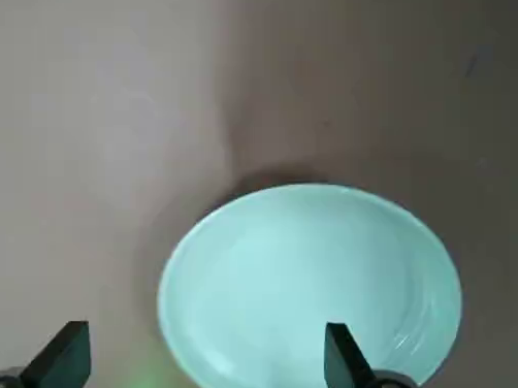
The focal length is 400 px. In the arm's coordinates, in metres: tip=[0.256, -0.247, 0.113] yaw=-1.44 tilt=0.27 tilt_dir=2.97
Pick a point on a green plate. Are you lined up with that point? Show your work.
Green plate: at (312, 297)
Where the gripper would land: (233, 217)
Offset right in the picture: about 0.055 m
Offset up in the picture: about -0.070 m
Picture right, in the arm's axes = (cos(yaw), sin(yaw)) = (cos(-1.44), sin(-1.44)) = (0.130, -0.991)
Picture up, in the arm's axes = (-sin(yaw), cos(yaw)) = (0.991, 0.130)
Move = offset right * picture right + offset up * picture up = 0.055 * (0.130, -0.991) + (-0.070) * (0.991, 0.130) = (-0.062, -0.064) m
Target = tip + move = (0.256, -0.247) + (-0.062, -0.064) = (0.194, -0.311) m
Distance to move = sqrt((-0.062)^2 + (-0.064)^2) = 0.089 m
Lined up (within 0.02 m)? 0.089 >= 0.02, so no
